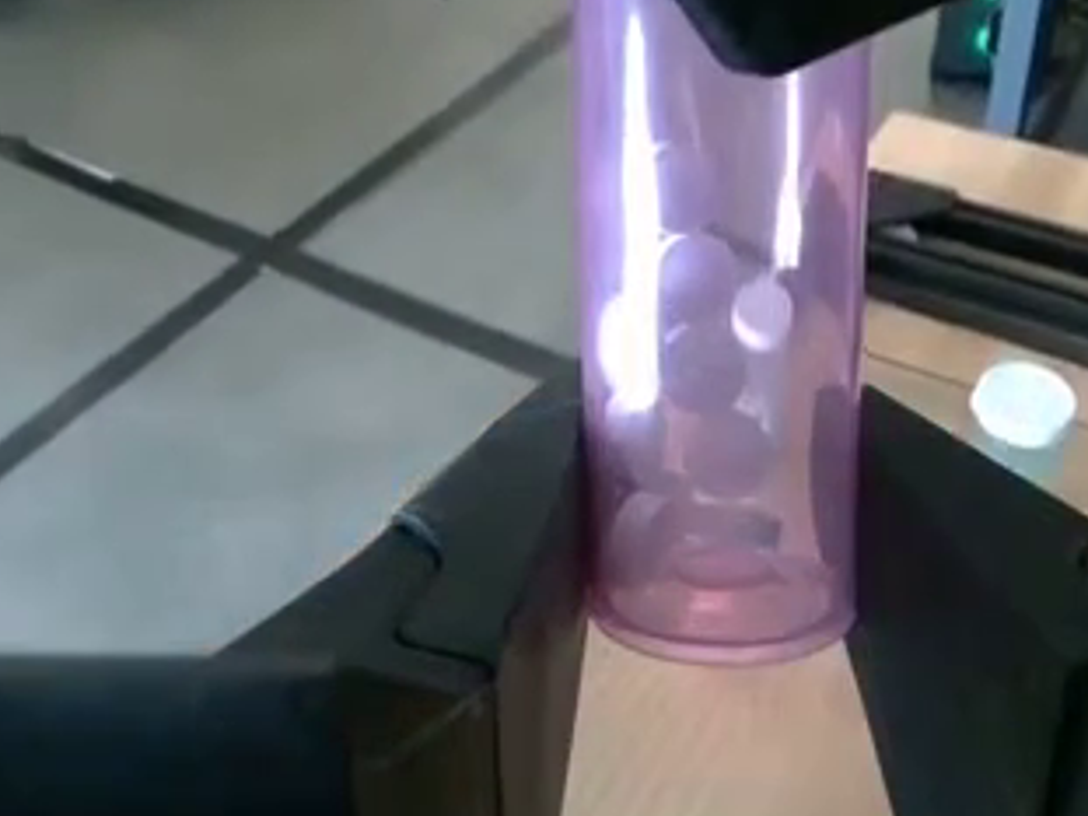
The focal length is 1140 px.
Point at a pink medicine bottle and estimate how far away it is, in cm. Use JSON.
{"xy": [715, 267], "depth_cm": 8.9}
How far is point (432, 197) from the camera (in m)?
2.278
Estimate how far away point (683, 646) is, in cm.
9.0
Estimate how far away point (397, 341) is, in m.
1.930
